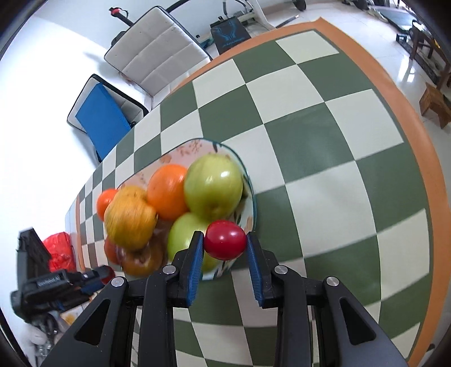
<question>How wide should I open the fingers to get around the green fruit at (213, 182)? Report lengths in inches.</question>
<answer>2.0</answer>
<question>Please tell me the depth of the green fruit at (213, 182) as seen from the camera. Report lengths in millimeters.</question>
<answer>135</answer>
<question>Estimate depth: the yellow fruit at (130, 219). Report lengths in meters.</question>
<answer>0.143</answer>
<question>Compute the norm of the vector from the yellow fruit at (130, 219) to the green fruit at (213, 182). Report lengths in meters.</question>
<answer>0.085</answer>
